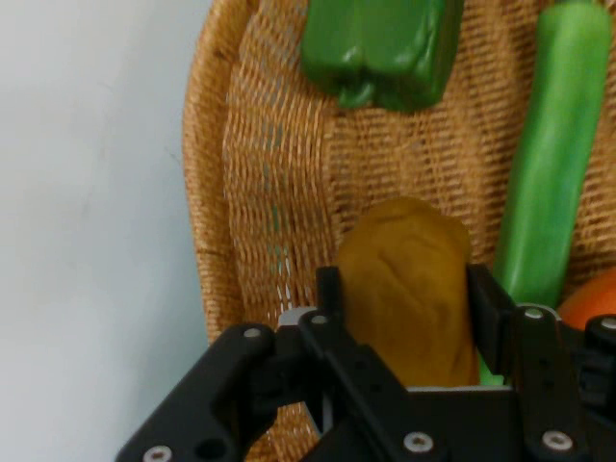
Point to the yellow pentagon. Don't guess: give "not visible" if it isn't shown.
not visible
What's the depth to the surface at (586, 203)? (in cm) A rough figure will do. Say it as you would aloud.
Twenty-seven centimetres.
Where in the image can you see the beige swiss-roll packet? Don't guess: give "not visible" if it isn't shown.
not visible
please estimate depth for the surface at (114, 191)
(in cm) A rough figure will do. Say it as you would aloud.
Forty-two centimetres.
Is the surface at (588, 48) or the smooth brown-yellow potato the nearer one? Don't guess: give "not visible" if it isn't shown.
The smooth brown-yellow potato.
